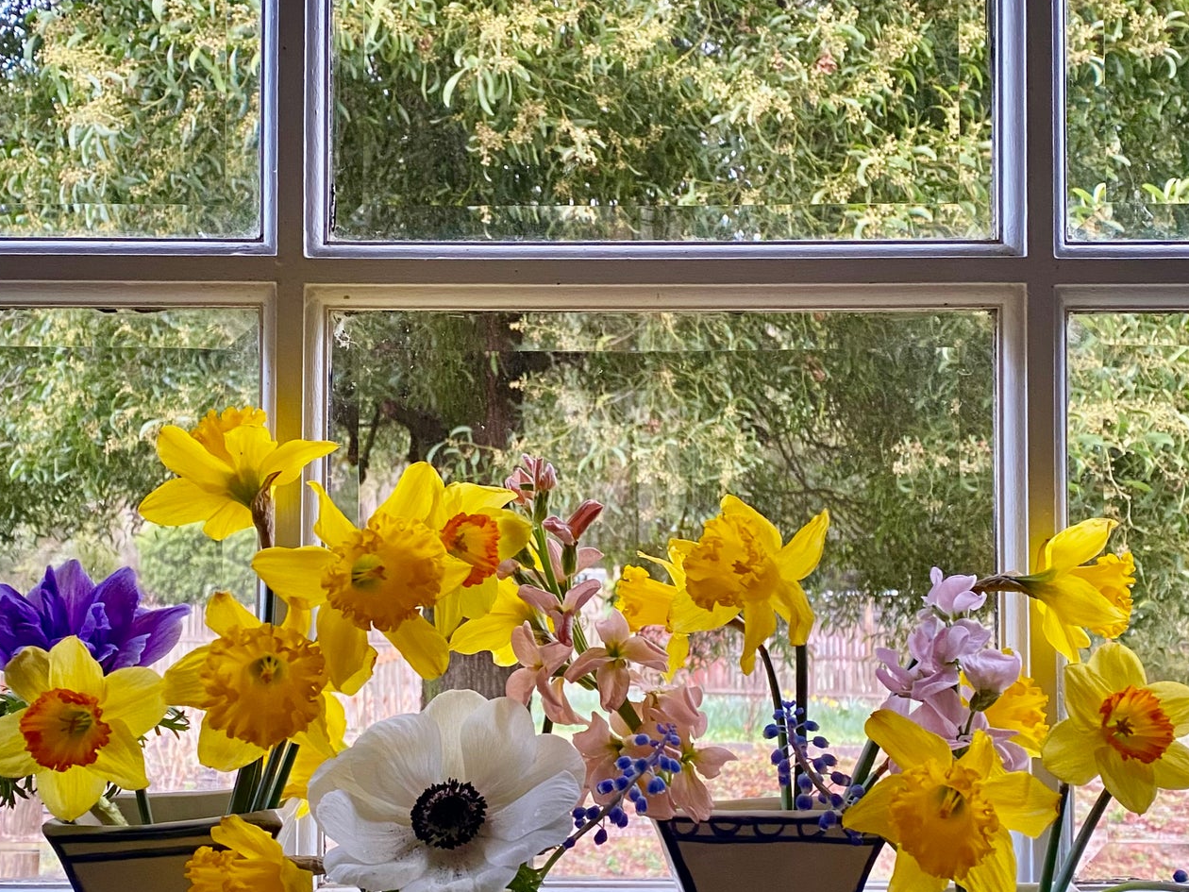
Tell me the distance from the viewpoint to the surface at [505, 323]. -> Roughly 31.3 in.
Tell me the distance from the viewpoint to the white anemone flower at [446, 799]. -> Roughly 26.2 in.
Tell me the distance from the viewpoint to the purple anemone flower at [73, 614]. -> Roughly 27.5 in.
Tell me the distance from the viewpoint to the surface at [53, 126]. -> Roughly 31.4 in.
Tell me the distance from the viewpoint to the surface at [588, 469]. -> Roughly 31.1 in.
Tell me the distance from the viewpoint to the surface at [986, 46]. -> Roughly 31.5 in.
